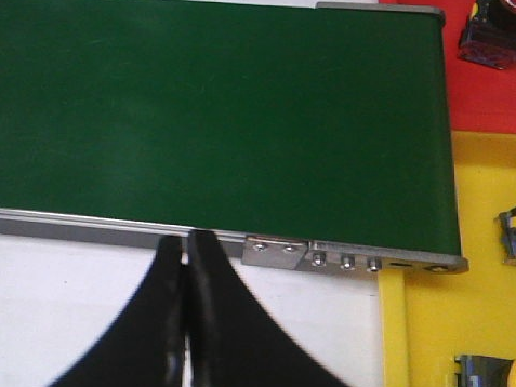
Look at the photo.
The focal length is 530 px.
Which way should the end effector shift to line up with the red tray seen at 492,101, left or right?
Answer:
Right
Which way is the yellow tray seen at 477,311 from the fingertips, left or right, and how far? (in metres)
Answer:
Right 0.172 m
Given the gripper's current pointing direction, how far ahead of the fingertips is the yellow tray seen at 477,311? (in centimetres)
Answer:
Approx. 16.7 cm
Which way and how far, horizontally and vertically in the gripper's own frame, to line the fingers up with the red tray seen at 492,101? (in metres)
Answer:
Right 0.212 m, down 0.044 m
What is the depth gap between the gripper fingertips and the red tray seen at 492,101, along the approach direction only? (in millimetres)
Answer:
Approx. 266 mm
